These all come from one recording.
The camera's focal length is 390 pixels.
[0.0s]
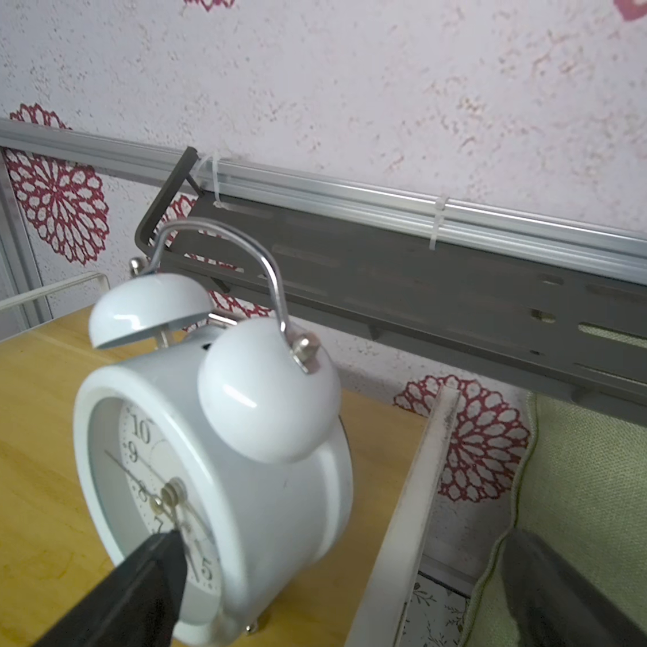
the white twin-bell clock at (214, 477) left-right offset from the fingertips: left: 30 millimeters
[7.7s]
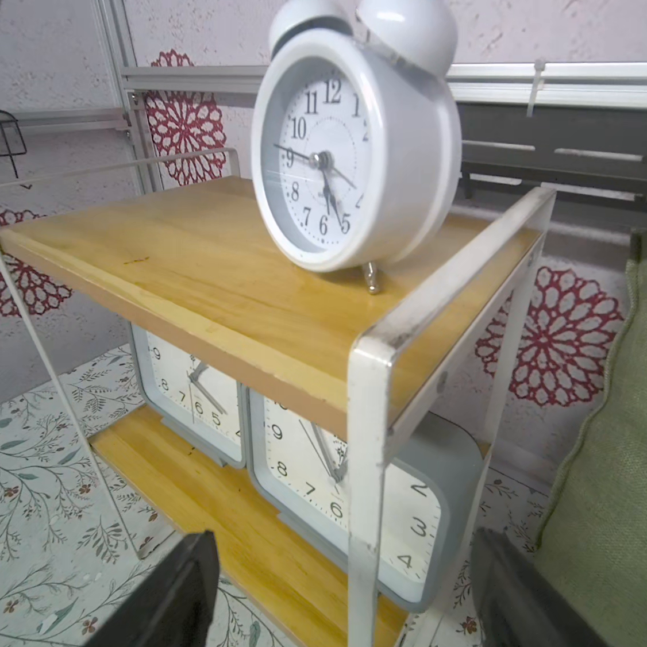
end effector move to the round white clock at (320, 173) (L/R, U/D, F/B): left: 11 millimeters, up: 73 millimeters, forward: 112 millimeters
